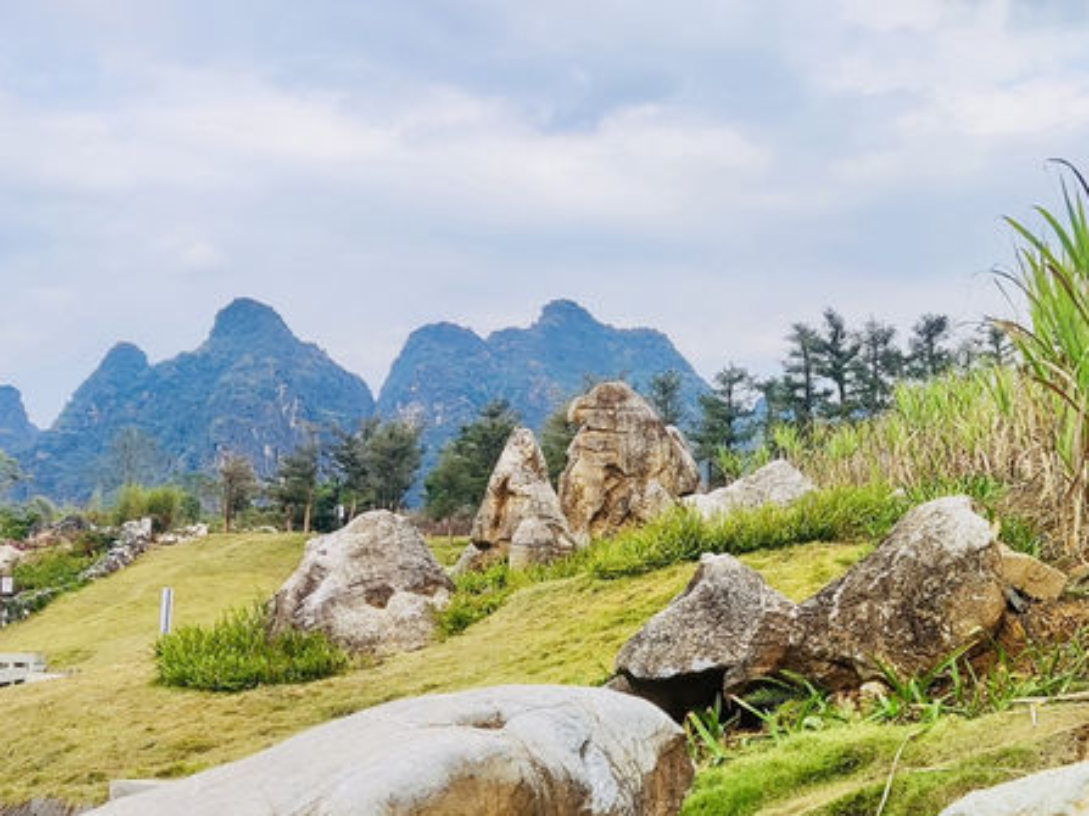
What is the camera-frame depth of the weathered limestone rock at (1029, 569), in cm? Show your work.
Opposite edges: (998, 550), (1067, 586)
Physical span parallel to the image plane ≈ 37.2 cm
Apparent span = √((1067 - 998)² + (586 - 550)²) = 78 px
Focal length ≈ 1230 px
Distance from the camera = focal length × physical span / apparent span = 1230 × 37.2 / 78 = 586.6 cm
